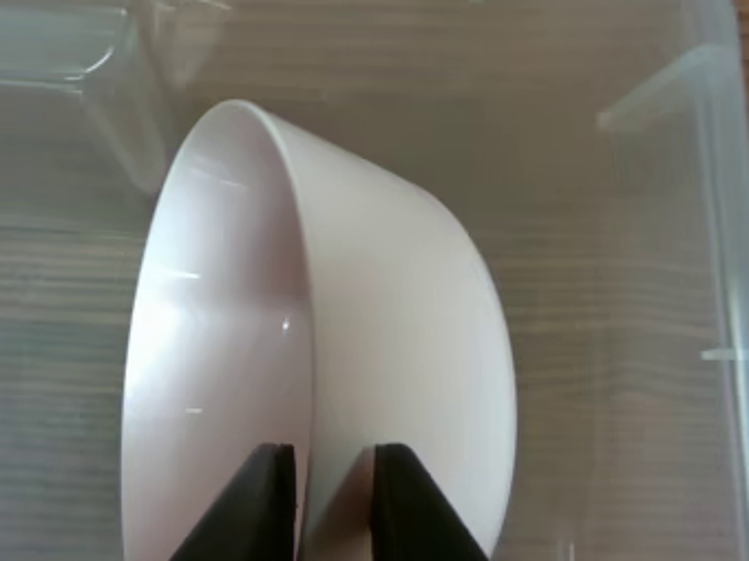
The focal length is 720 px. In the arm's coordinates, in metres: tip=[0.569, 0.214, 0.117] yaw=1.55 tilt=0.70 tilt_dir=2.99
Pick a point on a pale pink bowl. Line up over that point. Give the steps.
Pale pink bowl: at (350, 361)
Where the gripper would land: (319, 487)
Gap right in the image: about 0.004 m
Gap up in the image: about 0.017 m
Image right, in the arm's axes = (cos(yaw), sin(yaw)) = (cos(1.55), sin(1.55)) = (0.021, 1.000)
Image up, in the arm's axes = (-sin(yaw), cos(yaw)) = (-1.000, 0.021)
Move = gap right * image right + gap up * image up = 0.004 * (0.021, 1.000) + 0.017 * (-1.000, 0.021) = (-0.017, 0.004) m
Goal = tip + move = (0.569, 0.214) + (-0.017, 0.004) = (0.552, 0.218) m
Length of the move = sqrt((-0.017)^2 + 0.004^2) = 0.017 m
Lined up before the move (within 0.02 m)? 0.017 < 0.02, so yes
